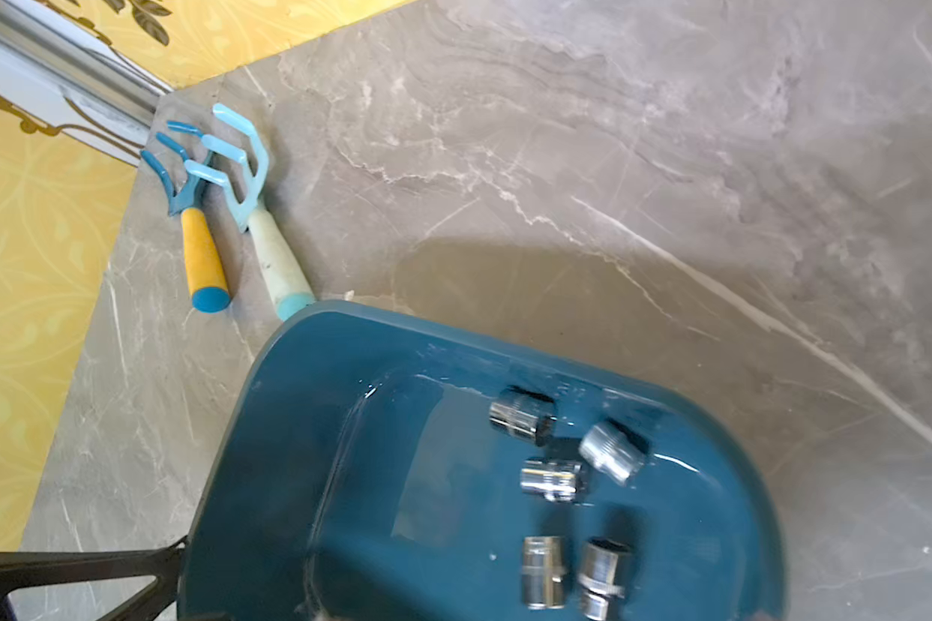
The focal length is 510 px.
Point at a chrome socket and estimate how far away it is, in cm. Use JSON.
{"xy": [605, 446], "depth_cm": 21.2}
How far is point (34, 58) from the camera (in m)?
0.479
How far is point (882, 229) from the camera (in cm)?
19.8
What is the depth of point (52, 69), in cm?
48.9
